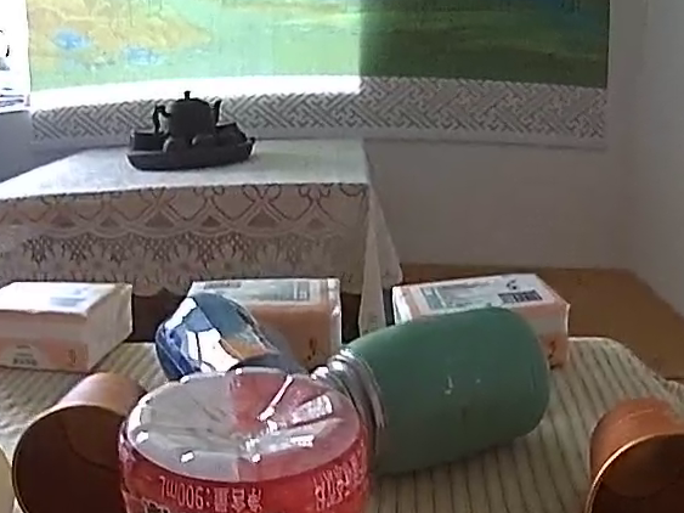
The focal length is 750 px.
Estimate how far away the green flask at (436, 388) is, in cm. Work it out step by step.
Physical span: about 7.6 cm
Edge pixels: (417, 319), (457, 460)
Span in pixels = sqrt((457 - 417)^2 + (460 - 319)^2) = 147 px
Depth = focal length * physical span / span in pixels = 750 * 7.6 / 147 = 38.8 cm
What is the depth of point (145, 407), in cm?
24.6
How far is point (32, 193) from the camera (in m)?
1.20
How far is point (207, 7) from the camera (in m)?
1.68
